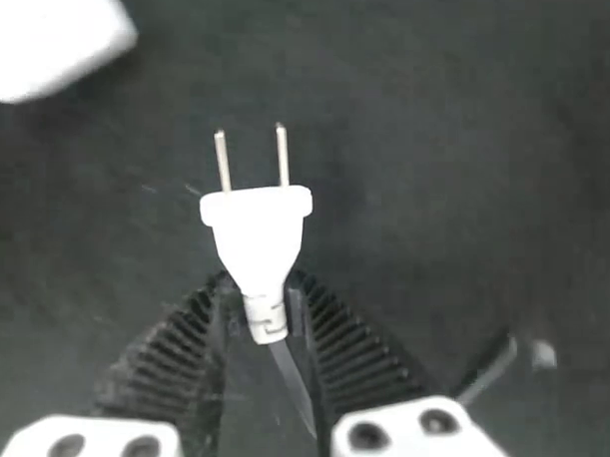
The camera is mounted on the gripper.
[request] The two-prong plug at pixel (254, 221) and the spot at pixel (478, 347): how much farther off is the second one? Measure in cm.
[reply] By about 4.7 centimetres.
[request] From the camera, how far is the spot at pixel (464, 84)? Measure in cm.
[reply] The depth is 11.6 centimetres.
[request] How far does the camera sit from the spot at pixel (584, 414)? Measure in cm.
[reply] Close to 16.5 centimetres.
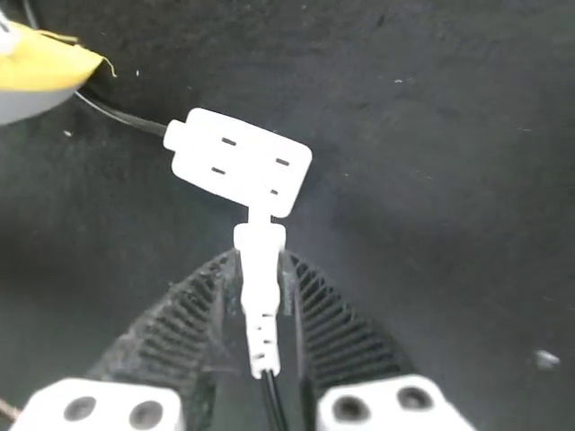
[request] The white plug at pixel (259, 301) and the spot at pixel (289, 96): how much farther off is the second one? Measure in cm.
[reply] By about 4.5 centimetres.
[request] From the camera, how far is the outlet block at pixel (241, 162)? Measure in cm.
[reply] The depth is 15.2 centimetres.
[request] How far does the camera sit from the spot at pixel (122, 164)? Measure in cm.
[reply] Close to 17.5 centimetres.
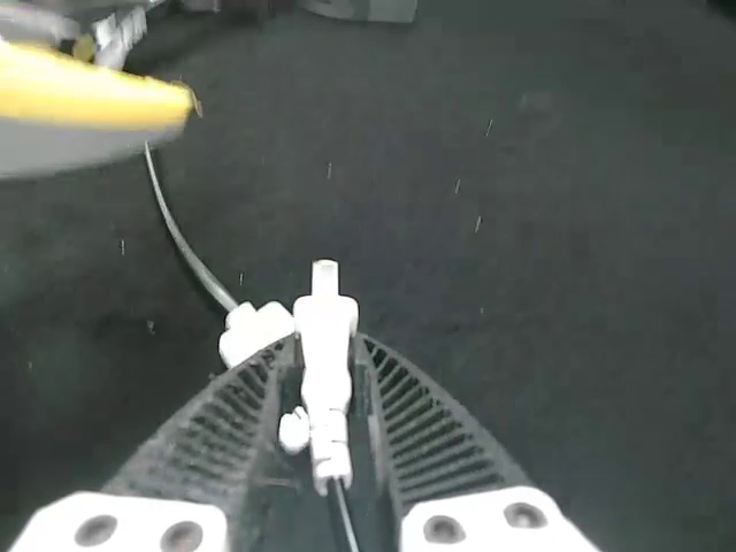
[request] From the camera, how far is the spot at pixel (590, 101)? Measure in cm.
[reply] The depth is 27.8 centimetres.
[request] How far does the camera sit from the small white two-prong plug at pixel (324, 307)? Measure in cm.
[reply] Close to 12.6 centimetres.
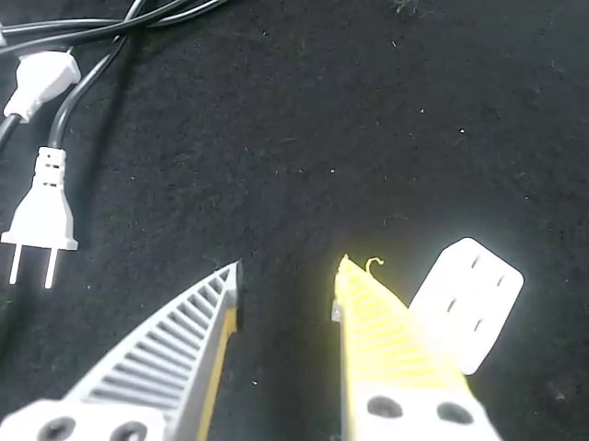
[request] From the camera, how far is the outlet socket at pixel (466, 302)? Measure in cm.
[reply] The depth is 16.0 centimetres.
[request] How far does the camera sit from the spot at pixel (565, 305)? Measure in cm.
[reply] Close to 18.4 centimetres.
